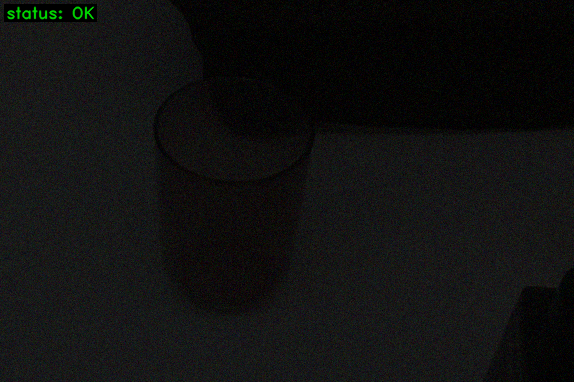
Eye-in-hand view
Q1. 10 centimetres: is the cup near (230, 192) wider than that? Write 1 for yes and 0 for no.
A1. 0

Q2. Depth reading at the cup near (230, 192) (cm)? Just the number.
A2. 39.5

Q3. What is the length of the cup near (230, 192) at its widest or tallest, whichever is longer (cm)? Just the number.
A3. 11.1

